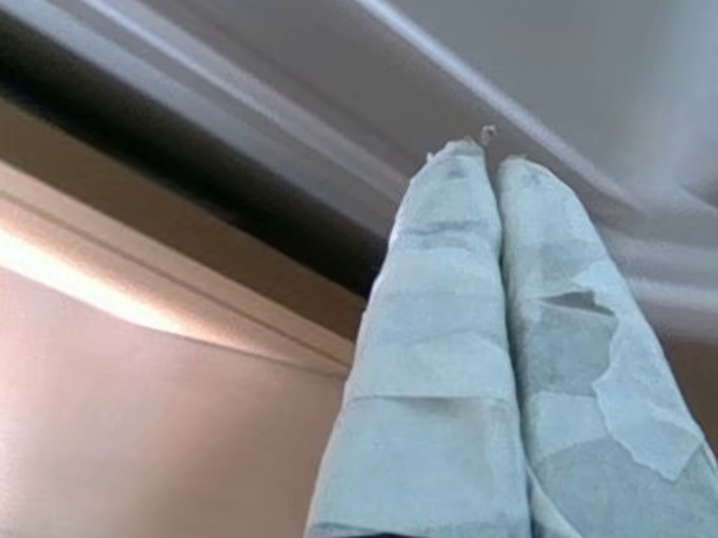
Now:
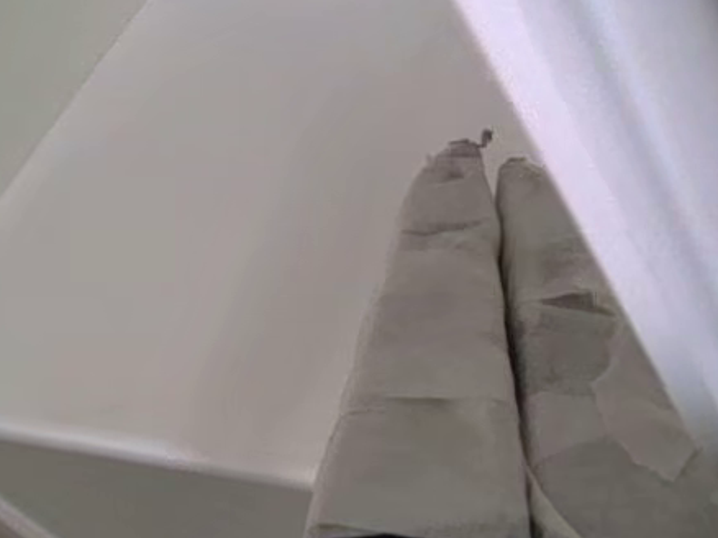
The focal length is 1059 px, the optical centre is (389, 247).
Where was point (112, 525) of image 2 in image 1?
[495, 44]
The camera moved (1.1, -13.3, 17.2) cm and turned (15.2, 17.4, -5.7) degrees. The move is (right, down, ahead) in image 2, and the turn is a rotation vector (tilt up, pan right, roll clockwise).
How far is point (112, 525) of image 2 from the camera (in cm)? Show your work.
Match in image 1: (495, 44)
Lens distortion: small
Corrected for the turn = (495, 44) rotated by (-15.2, -17.4, 5.7) degrees = (175, 324)
Parallax in y = 324 − 525 = -201 px
Pixels from centre = 324 − 247 = 77 px
Depth = (focal length × move down − pixels from centre × move ahead) ÷ parallax = (1059 × (-13.3) − 77 × 17.2) ÷ (-201) = (-14084.7 − 1324.4) ÷ (-201) = -15409.1 ÷ (-201) = 76.7 cm
